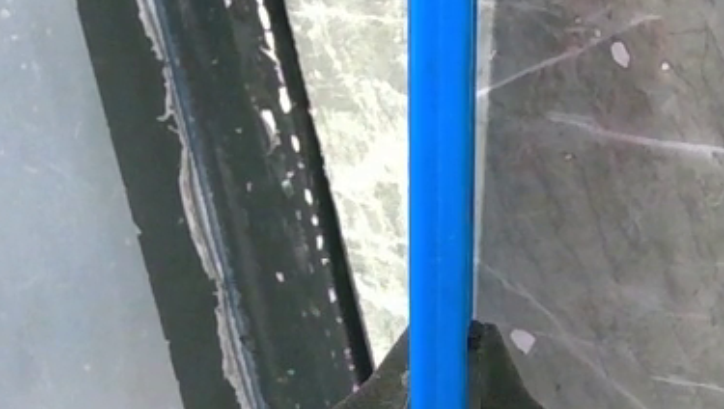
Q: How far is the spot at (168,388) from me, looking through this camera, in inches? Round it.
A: 17 inches
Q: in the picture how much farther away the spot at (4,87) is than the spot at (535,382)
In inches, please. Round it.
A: 7 inches
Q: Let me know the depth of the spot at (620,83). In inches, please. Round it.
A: 10 inches
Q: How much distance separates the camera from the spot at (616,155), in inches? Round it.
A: 10 inches
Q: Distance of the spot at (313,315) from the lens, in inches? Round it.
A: 14 inches
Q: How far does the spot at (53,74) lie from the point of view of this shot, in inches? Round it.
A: 18 inches
